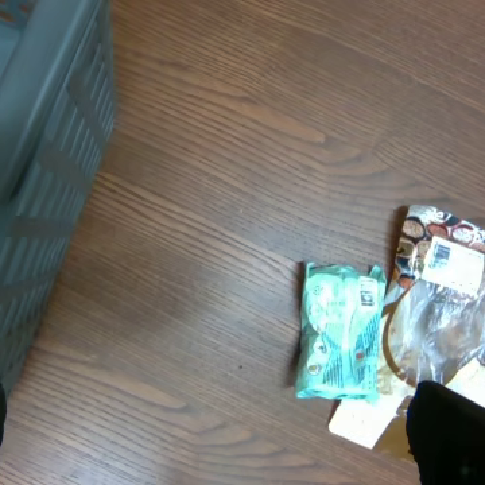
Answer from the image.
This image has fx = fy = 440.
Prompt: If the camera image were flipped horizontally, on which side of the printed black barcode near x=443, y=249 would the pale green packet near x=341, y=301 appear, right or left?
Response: right

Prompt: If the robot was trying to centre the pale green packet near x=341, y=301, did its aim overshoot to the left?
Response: yes

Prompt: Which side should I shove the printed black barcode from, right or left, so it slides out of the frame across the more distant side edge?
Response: right

